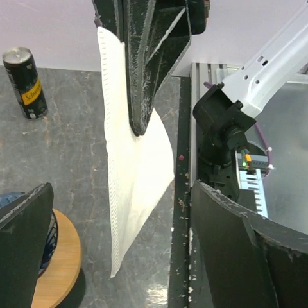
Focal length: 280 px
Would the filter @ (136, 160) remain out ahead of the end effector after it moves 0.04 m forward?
No.
